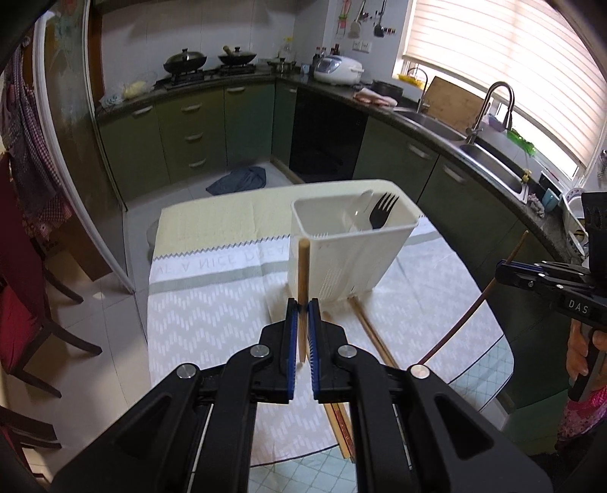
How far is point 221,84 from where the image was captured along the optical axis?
46.87 inches

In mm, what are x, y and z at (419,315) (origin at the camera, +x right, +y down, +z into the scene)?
(196, 110, 341)

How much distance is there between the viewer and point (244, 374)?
0.067m

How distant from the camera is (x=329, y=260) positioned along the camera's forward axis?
9.64 inches

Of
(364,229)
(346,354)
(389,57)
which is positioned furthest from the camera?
(389,57)

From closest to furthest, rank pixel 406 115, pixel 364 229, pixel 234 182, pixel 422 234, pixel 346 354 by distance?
pixel 346 354 → pixel 364 229 → pixel 422 234 → pixel 406 115 → pixel 234 182

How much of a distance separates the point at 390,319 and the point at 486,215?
0.694 metres

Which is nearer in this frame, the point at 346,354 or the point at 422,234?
the point at 346,354

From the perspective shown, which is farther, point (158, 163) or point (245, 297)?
point (158, 163)

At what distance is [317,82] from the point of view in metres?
1.275

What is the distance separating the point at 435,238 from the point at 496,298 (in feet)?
2.062

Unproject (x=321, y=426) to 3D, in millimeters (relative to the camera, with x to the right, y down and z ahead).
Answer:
(25, 219, 227)

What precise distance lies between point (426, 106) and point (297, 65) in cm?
128.8

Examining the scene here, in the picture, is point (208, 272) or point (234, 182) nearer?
point (208, 272)

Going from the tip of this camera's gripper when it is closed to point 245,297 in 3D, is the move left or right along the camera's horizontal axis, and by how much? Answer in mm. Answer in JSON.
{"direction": "left", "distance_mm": 83}

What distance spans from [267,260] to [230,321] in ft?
0.394

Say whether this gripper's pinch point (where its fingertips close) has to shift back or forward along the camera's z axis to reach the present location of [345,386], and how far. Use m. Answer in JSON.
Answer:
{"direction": "back", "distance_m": 0.064}

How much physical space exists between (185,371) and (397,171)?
1098mm

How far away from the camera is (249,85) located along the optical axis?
4.283 ft

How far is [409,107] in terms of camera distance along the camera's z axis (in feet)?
3.668

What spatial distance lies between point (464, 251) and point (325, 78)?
1274mm

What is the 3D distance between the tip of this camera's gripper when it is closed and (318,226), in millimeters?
161

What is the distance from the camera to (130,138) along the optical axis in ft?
3.499

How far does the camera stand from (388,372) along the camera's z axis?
7.1cm

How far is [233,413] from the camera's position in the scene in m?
0.050

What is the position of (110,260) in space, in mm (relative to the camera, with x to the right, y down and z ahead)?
(-877, 53, 809)

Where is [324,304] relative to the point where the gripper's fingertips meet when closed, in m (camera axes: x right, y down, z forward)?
(0.035, 0.048, 0.211)
